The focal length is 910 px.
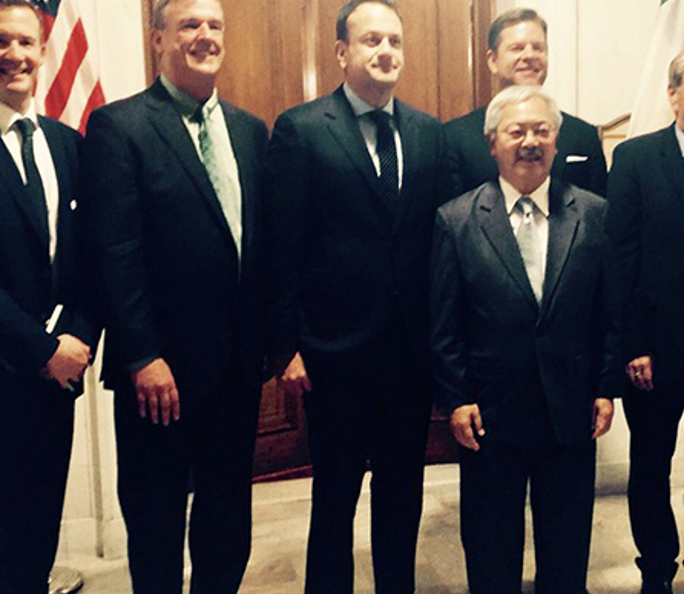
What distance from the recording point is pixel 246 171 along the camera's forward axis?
2.24 metres

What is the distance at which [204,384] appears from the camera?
219cm

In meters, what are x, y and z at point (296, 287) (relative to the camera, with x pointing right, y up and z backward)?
(-0.11, 0.02, -2.24)

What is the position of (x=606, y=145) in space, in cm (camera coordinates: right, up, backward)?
(107, 61, -363)

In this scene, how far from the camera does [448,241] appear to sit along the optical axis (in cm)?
222

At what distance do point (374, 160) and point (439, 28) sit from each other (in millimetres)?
1753

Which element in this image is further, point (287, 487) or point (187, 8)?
point (287, 487)

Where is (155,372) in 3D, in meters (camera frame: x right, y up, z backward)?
(-0.42, -0.17, -2.10)

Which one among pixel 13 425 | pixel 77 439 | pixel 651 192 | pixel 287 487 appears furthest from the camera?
pixel 287 487

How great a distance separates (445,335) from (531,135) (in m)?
0.52

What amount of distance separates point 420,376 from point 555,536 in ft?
1.75

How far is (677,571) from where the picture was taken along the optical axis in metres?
2.78

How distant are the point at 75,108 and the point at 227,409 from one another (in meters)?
1.27

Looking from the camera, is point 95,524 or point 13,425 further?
point 95,524

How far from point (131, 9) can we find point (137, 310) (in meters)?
1.50

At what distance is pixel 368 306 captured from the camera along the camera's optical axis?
225 centimetres

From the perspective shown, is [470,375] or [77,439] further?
[77,439]

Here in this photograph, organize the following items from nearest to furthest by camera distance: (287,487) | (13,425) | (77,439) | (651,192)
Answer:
(13,425) → (651,192) → (77,439) → (287,487)

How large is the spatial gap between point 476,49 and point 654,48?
29.5 inches

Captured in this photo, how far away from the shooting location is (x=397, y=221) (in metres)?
2.27

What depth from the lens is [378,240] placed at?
2.26 meters

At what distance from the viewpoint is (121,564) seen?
3.32 metres

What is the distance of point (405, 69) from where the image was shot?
12.6 feet
